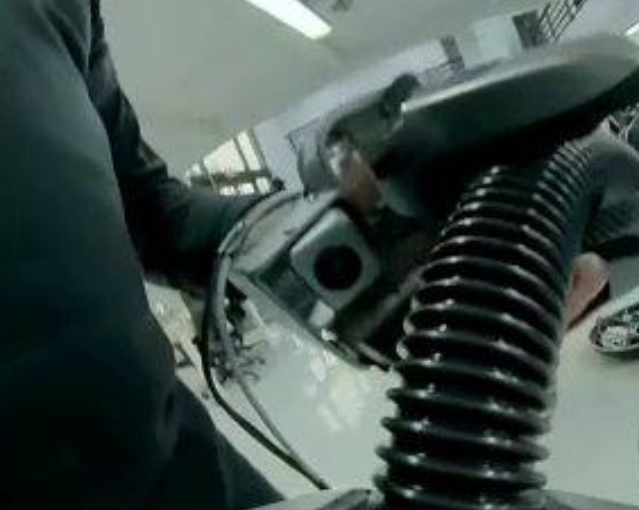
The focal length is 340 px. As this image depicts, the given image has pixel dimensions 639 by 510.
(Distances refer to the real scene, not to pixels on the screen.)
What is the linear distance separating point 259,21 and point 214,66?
2.360ft

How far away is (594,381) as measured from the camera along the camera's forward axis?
40.04 inches

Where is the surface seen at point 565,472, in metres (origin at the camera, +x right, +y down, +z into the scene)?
(0.748, 0.689, 0.753)

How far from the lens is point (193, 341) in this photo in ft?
9.730

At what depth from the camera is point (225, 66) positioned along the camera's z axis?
3605 millimetres

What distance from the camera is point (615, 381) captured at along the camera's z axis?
0.948 meters

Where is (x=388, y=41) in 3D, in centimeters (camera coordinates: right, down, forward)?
(67.6, -259.2, 393.2)

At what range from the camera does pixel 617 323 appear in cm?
110.0

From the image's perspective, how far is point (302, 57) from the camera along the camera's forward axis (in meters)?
3.864

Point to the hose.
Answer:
(483,429)

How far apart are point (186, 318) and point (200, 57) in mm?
2413

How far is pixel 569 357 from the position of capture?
1.242 meters

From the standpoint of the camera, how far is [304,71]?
417.7cm
